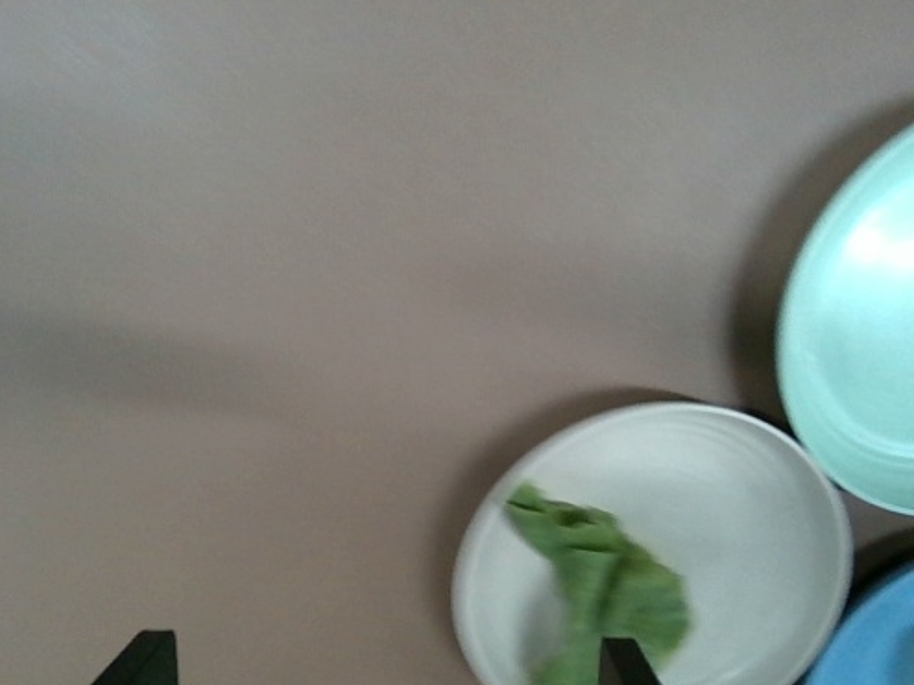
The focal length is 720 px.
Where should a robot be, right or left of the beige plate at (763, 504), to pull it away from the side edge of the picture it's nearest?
Left

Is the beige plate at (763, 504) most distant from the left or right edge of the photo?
Left

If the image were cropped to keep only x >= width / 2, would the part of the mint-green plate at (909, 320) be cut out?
No

